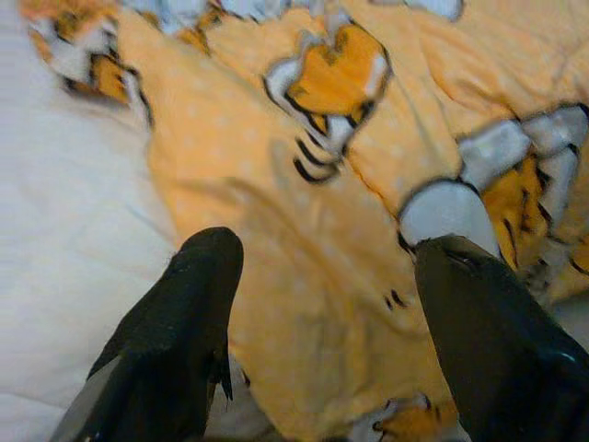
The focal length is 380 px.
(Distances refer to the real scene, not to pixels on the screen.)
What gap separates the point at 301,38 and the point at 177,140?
22.0cm

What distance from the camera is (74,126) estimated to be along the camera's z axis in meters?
0.412

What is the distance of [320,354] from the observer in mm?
352

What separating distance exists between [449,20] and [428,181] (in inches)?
9.56

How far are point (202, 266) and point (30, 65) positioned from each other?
1.943 ft

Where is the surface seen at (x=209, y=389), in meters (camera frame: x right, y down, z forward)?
(-0.018, 0.034, 0.077)

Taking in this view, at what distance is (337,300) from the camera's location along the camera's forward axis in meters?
0.334

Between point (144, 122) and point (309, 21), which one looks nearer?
point (144, 122)

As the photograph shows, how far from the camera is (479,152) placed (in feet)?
1.125

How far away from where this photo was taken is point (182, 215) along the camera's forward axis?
0.962 feet

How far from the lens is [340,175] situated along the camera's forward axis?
0.305 metres

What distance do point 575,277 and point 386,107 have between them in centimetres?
49.4

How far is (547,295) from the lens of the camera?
0.604 meters

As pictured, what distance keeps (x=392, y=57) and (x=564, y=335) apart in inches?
14.67

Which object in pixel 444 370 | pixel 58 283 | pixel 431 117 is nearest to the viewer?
pixel 444 370

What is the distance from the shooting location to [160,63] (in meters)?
0.330

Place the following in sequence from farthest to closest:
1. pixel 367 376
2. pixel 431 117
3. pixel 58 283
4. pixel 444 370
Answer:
1. pixel 367 376
2. pixel 431 117
3. pixel 58 283
4. pixel 444 370

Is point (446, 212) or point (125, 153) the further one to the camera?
point (125, 153)

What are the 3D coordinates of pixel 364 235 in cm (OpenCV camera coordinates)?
(5.6, 1.0, 31.5)

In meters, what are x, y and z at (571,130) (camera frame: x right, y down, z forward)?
(0.276, -0.094, 0.378)

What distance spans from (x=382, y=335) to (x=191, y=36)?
0.423 meters

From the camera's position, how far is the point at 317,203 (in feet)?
0.989

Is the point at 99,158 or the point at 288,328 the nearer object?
the point at 288,328
